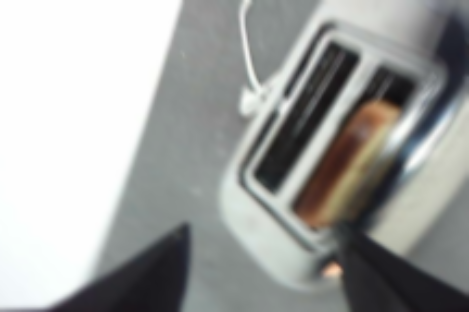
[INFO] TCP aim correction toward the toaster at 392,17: 10 cm right; 7 cm up
